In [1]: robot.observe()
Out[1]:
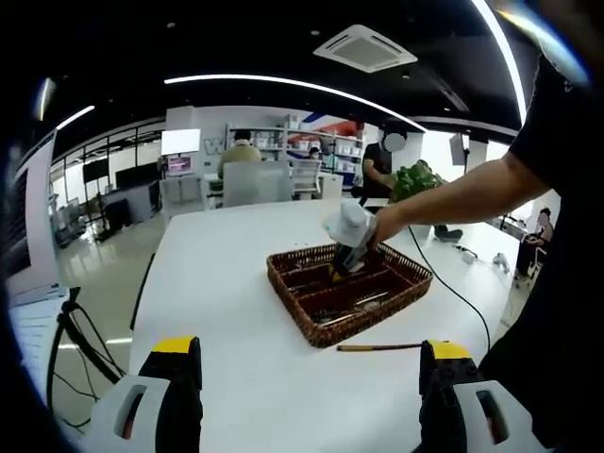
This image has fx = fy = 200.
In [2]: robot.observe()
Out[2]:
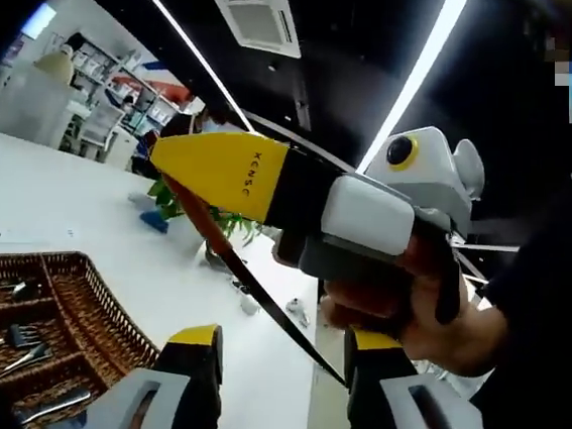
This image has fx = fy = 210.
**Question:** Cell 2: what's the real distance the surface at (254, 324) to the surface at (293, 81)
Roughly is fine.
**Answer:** ~3.43 metres.

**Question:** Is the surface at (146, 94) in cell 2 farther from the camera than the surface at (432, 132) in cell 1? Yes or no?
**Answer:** No.

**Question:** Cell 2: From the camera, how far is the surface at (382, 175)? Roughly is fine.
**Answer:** ~0.13 metres.

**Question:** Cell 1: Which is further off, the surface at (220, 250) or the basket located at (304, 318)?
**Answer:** The surface at (220, 250).

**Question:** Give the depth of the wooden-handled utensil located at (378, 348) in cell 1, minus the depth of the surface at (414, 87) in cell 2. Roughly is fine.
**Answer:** -0.96 metres.

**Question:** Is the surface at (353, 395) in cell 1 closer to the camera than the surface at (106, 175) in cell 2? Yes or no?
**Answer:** Yes.

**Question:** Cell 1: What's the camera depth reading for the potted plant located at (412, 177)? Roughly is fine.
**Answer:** ~0.78 metres.

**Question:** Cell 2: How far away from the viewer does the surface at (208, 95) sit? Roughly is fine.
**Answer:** ~4.65 metres.

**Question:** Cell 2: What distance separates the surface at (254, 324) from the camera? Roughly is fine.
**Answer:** ~0.50 metres.

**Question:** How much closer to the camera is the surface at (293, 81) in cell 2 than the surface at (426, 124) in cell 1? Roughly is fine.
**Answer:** 1.30 metres.

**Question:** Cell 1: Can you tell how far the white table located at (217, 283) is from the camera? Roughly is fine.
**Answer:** ~0.43 metres.

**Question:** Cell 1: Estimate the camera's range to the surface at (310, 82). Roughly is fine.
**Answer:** ~3.02 metres.

